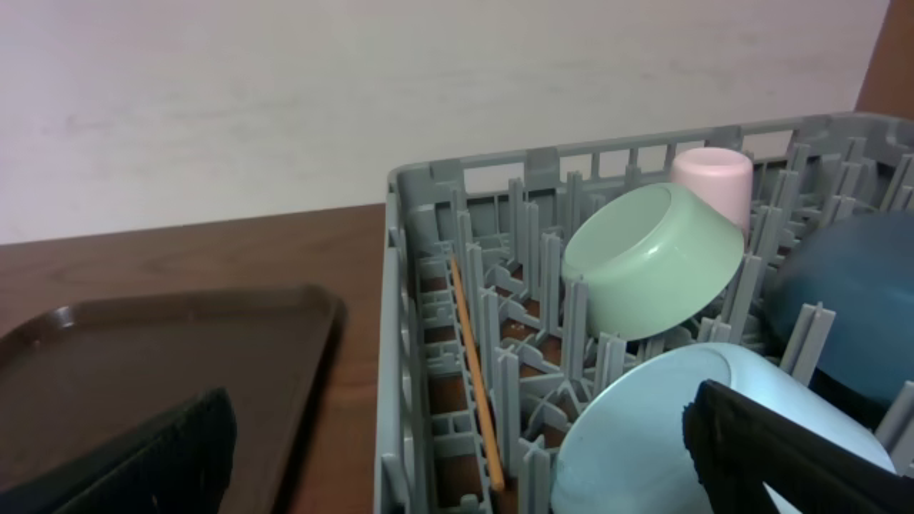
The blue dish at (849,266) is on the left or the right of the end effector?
right

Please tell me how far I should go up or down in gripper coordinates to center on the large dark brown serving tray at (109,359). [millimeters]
down: 181 mm

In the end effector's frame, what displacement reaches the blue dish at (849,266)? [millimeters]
right: 213 mm, down: 37 mm, forward: 153 mm

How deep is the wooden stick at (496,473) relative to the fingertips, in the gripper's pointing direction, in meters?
~0.108 m

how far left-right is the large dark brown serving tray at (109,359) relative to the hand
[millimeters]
left: 306 mm

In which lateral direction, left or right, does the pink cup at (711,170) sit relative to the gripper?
right

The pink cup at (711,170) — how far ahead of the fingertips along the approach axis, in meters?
~0.276 m

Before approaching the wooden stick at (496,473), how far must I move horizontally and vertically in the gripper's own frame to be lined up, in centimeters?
right: 2.3 cm, down: 14.2 cm

